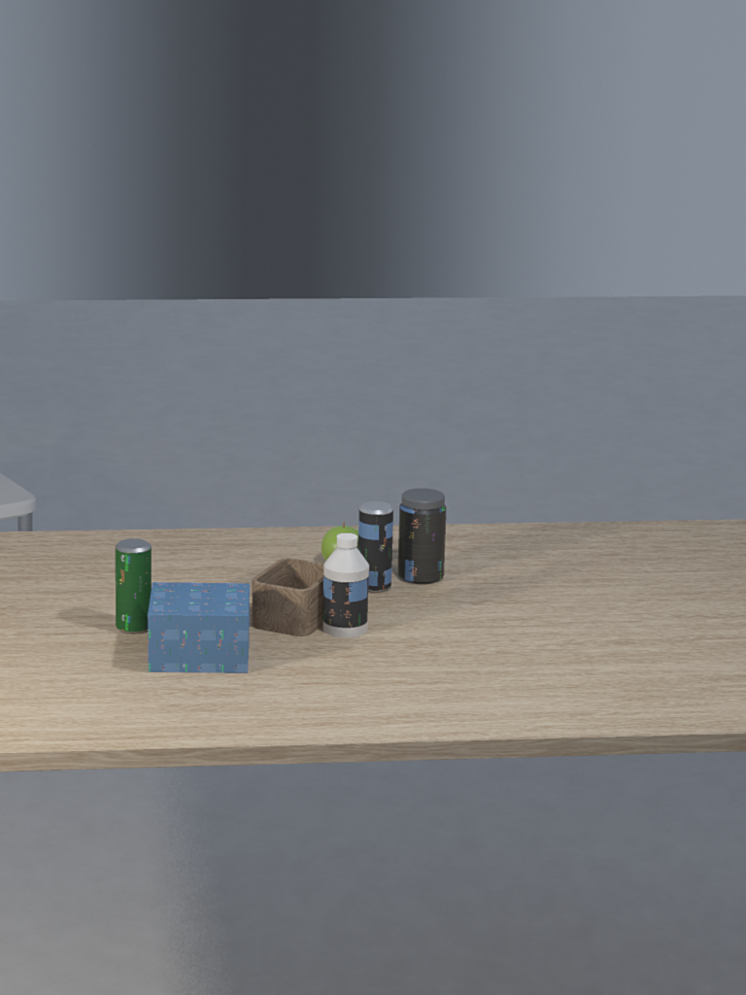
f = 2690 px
If I'm looking through this camera, how far away is the bottle near (346, 590)?
3.96 m
In this image, which is closer: point (304, 521) or the box near (198, 628)?
the box near (198, 628)
Estimate the true distance between the can near (377, 543) and the box near (198, 628).
0.42 m
Find the distance between the can near (377, 543) and the camera.
4.13 m
Tell me the distance from the camera to the bin near (288, 598).
3.97 m
Give me the range from the camera to point (428, 468).
6.94 m
If you measured straight from the bin near (288, 598) to point (153, 545) with a ruler, what would you get?
0.44 m
Find the depth of point (153, 545).
4.34 m
